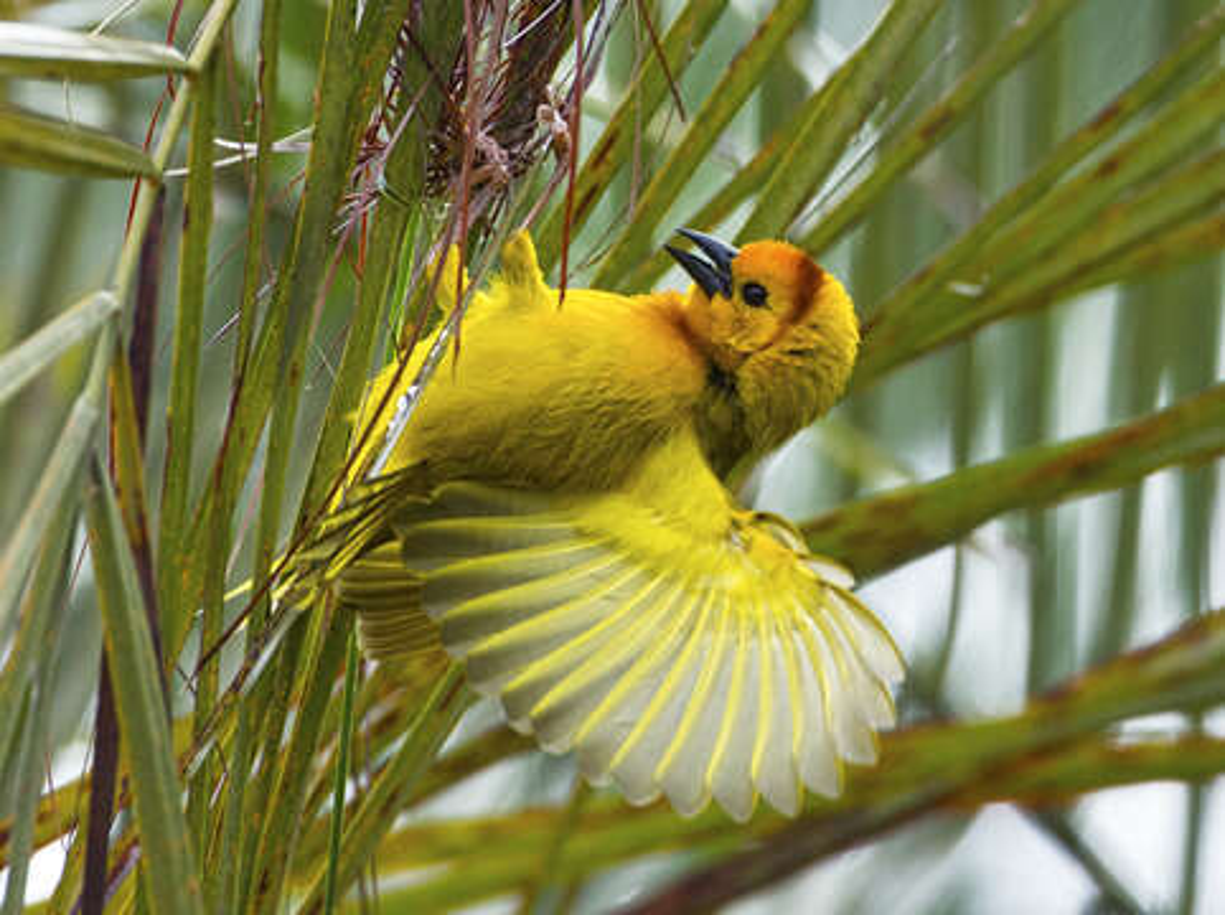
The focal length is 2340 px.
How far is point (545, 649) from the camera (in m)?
0.326
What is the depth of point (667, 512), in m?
0.364
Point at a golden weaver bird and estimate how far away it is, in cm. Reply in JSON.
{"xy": [623, 527], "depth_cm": 35.7}
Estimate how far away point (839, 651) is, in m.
0.344
